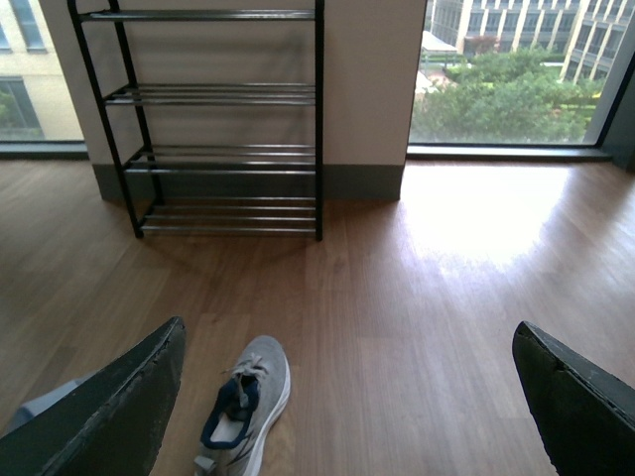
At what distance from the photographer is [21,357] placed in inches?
28.19

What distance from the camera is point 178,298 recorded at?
0.852 meters

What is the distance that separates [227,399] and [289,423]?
0.114m

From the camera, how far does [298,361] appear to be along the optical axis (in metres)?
0.717

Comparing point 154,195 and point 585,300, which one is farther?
point 154,195

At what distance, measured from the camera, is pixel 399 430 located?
24.05 inches

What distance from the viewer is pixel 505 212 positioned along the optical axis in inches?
47.06

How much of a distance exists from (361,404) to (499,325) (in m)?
0.341

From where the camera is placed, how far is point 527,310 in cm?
82.7

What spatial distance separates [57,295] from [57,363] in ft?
0.692

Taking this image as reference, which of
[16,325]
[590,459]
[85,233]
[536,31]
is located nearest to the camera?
[590,459]

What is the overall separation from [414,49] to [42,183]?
50.04 inches

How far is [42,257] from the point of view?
0.982 metres

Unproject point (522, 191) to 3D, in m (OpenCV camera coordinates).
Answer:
(0.686, -0.170, 1.316)

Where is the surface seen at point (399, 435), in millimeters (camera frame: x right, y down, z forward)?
(126, 298, 605)

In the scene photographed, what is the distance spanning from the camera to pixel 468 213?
3.894 feet

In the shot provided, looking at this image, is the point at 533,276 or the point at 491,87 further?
the point at 491,87

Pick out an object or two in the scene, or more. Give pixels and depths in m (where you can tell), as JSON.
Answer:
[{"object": "rack", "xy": [219, 119]}, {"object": "floor sneaker", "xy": [243, 402], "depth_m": 0.565}]
